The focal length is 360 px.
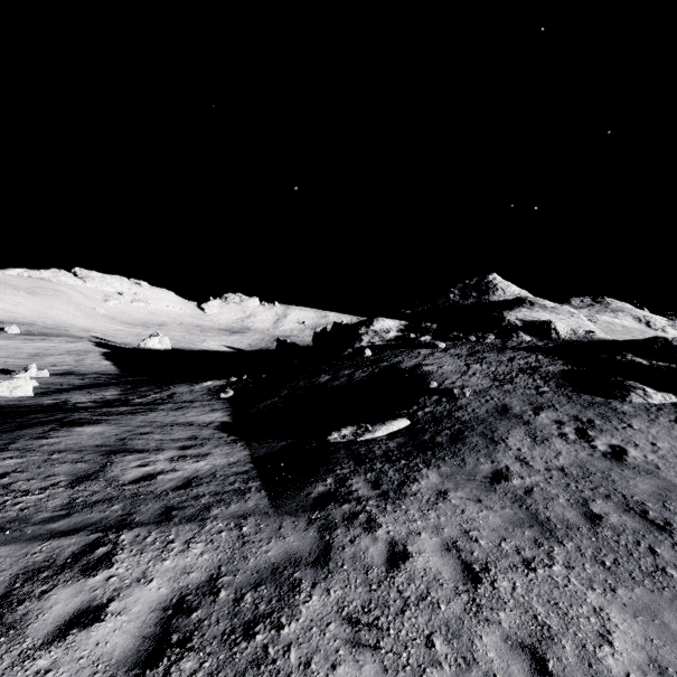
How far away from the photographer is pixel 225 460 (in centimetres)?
972

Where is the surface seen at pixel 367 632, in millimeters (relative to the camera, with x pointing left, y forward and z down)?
(-335, 4141, 3416)

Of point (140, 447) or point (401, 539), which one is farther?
point (140, 447)

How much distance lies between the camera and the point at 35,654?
3.73 meters

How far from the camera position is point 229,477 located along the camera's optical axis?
8.44 metres

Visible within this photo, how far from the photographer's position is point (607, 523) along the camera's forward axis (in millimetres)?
6700

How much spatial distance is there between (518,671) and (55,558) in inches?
236

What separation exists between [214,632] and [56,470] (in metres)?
6.10

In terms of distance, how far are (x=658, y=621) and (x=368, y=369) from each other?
1717cm

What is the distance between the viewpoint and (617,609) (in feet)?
15.6

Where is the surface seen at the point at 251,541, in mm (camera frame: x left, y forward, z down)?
(1397, 5698, 3254)

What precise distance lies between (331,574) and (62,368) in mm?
43521

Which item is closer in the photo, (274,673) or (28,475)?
(274,673)

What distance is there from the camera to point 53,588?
14.8ft

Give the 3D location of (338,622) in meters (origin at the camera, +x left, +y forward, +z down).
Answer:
(0.00, 4.25, 3.39)

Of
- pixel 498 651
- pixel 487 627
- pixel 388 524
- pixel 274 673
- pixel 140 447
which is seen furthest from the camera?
pixel 140 447

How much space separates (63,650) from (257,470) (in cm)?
532

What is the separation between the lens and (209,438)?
12004mm

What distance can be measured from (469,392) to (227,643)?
12.8 m

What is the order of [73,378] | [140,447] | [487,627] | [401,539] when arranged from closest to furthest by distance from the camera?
[487,627], [401,539], [140,447], [73,378]

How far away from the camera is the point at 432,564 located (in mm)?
5379

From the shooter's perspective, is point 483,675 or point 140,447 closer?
point 483,675

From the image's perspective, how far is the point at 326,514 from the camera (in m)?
6.55
